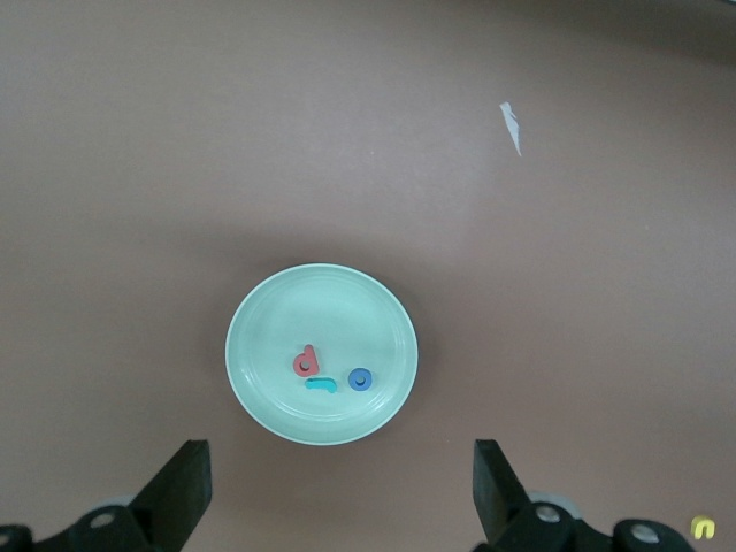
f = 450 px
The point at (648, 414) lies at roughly 20.1 inches from the camera.
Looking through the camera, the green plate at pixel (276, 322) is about 18.5 inches away.
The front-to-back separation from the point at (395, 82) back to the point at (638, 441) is 3.1 inches.
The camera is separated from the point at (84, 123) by 17.0 inches.
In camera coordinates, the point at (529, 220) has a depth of 18.3 inches.
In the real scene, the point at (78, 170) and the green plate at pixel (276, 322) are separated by 9.7 inches, point to point.
